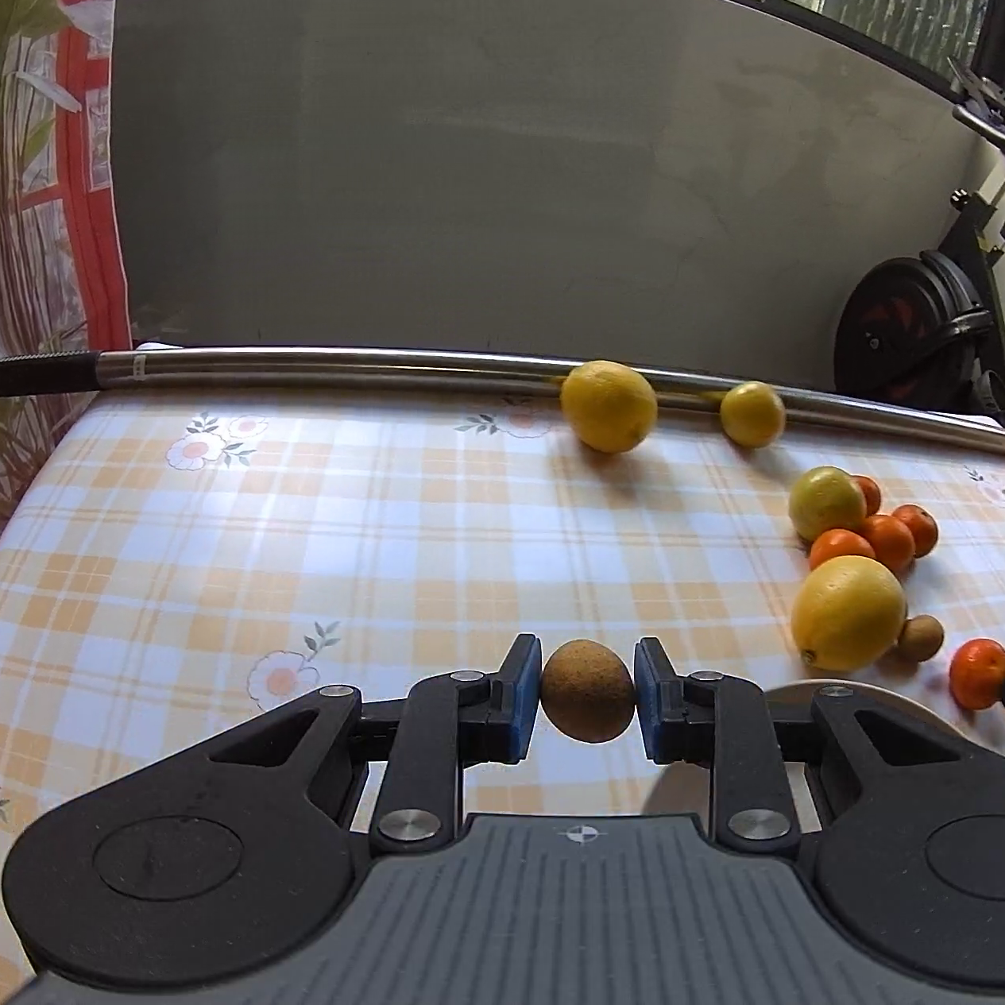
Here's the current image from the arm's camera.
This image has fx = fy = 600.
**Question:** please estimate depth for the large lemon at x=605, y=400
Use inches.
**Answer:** 13.8

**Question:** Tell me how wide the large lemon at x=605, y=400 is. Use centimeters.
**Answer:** 6.0

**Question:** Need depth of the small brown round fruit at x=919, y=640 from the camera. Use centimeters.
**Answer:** 28.1

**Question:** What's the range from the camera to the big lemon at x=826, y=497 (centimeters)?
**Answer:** 32.5

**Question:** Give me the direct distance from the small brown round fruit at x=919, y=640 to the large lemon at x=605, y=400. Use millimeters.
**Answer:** 227

